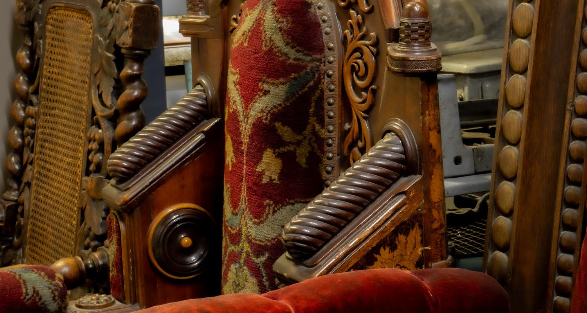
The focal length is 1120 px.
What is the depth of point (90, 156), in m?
2.46
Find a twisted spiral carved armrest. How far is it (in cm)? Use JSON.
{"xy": [344, 198], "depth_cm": 172.1}
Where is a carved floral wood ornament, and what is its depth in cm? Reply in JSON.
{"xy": [359, 84], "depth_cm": 182.4}
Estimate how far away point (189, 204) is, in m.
2.20
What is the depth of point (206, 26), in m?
2.20
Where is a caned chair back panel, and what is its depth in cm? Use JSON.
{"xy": [60, 135], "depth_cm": 261.0}
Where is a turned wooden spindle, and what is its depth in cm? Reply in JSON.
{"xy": [131, 96], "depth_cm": 233.9}
